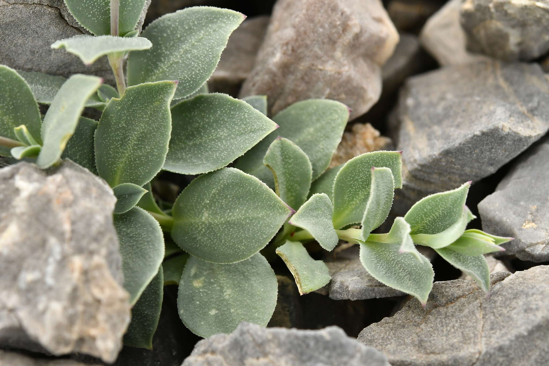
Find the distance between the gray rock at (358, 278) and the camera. 17.1 centimeters.
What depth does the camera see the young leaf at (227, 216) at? 16.9 centimeters.
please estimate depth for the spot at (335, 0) 20.1 centimeters.
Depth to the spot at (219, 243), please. 16.9 centimeters.
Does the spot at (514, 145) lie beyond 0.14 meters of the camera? Yes.
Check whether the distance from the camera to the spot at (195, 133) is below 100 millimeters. No.
